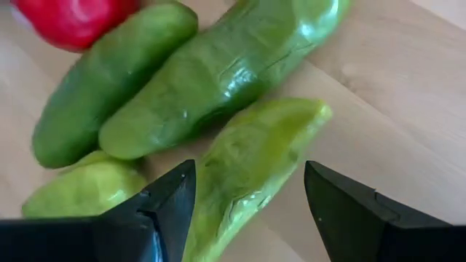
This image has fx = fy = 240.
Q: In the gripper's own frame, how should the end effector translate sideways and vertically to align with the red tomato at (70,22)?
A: 0.106 meters left; 0.067 meters up
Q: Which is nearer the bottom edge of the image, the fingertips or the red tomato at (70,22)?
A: the fingertips
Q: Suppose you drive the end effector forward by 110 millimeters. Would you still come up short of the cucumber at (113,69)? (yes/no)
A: no
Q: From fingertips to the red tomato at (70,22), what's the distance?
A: 0.138 meters
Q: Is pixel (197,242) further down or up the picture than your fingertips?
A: down
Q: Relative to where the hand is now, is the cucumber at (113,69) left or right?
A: left
